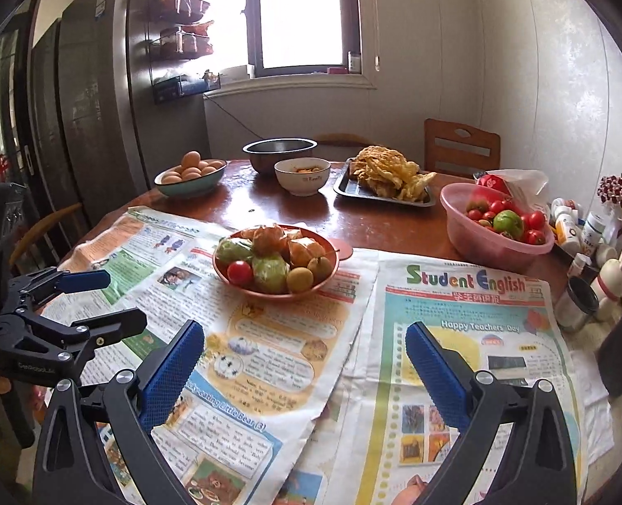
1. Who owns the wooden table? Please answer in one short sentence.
The photo does not show who owns the table.
2. Depth estimate for the wooden chair at 461,147, please.
98.4 cm.
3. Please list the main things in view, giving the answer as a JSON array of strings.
["wooden table", "newspapers", "bowl of eggs", "metal bowl", "white bowl", "tray of yellow food", "reddish bowl of vegetables", "pink basin of tomatoes", "wooden chairs", "window", "robot grippers"]
4. Please tell me the depth of the spot at 417,215 as seen from the camera.
43.8 cm.
5. Does the round wooden table at 389,226 lie farther from the camera than the orange fruit bowl at 283,298? Reply YES or NO.
YES.
6. is the newspaper at 466,341 closer than 30 cm to the camera
Reply YES or NO.
YES.
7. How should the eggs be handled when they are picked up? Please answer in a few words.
Gently, with a light grip.
